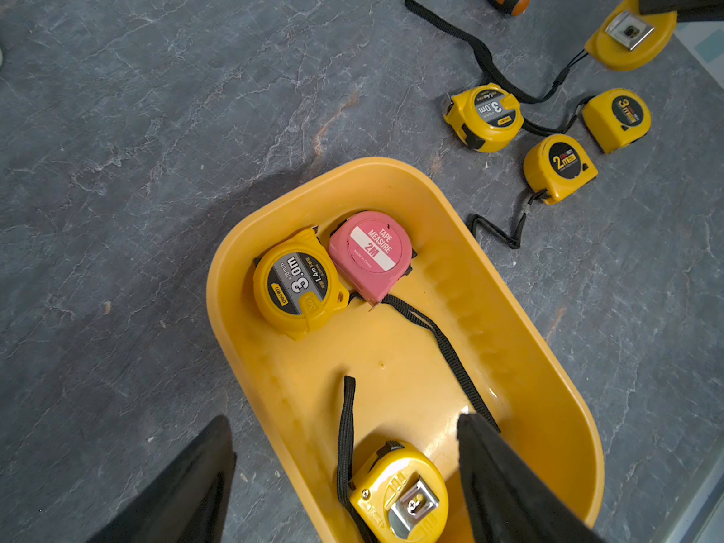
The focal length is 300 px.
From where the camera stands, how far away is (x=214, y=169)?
0.243 metres

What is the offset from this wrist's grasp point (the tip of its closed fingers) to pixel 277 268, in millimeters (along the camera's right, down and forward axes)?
(-51, -50, 106)

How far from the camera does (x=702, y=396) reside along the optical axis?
30.3cm

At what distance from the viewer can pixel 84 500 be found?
18.0 cm

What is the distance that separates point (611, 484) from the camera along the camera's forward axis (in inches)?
10.34

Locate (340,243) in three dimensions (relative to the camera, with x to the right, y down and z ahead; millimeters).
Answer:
(-17, -20, 228)

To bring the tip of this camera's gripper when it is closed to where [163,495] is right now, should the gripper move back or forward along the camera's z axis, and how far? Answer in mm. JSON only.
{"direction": "back", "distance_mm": 32}

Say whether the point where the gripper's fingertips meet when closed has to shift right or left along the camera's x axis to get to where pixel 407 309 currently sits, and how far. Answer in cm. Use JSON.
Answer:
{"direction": "right", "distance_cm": 4.2}

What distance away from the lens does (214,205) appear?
237mm

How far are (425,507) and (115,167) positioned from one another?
0.320m

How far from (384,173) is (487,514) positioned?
178 millimetres

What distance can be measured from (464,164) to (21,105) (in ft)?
1.242

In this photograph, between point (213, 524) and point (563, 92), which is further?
point (563, 92)

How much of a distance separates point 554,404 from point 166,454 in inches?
10.03

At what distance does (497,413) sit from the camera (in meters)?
0.247

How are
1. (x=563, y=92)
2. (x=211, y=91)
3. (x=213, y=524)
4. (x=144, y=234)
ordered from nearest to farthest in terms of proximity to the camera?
(x=213, y=524), (x=144, y=234), (x=211, y=91), (x=563, y=92)

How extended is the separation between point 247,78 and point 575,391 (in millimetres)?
341

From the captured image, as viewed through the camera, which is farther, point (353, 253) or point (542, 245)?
point (542, 245)

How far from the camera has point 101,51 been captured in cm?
24.2

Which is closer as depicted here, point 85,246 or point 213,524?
point 213,524

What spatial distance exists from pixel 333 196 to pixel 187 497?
0.579 ft

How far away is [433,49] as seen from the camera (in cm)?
32.8

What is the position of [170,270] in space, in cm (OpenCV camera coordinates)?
(-14.4, -0.1, 21.8)

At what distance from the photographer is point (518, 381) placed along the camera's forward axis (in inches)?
9.01

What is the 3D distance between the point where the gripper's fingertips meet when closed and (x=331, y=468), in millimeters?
139

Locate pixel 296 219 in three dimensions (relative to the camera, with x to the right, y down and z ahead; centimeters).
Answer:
(-4.6, -3.4, 20.7)

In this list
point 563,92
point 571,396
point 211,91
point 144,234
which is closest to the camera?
point 571,396
